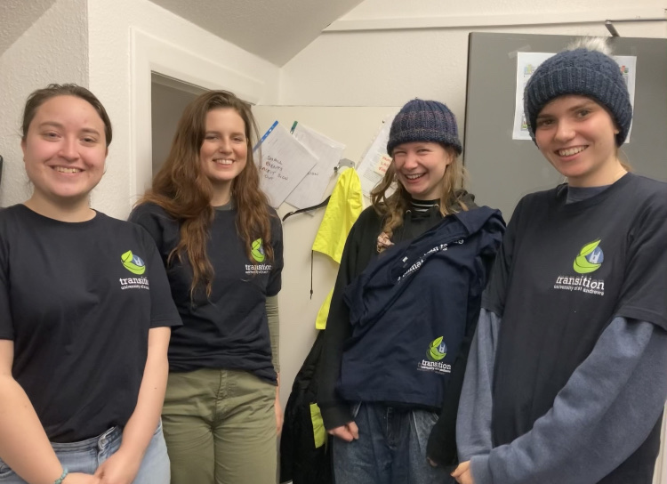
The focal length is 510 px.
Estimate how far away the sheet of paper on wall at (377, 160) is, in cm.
219.7
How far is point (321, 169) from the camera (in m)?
2.225
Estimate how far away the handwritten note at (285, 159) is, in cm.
224.6
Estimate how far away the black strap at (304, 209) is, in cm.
223.1
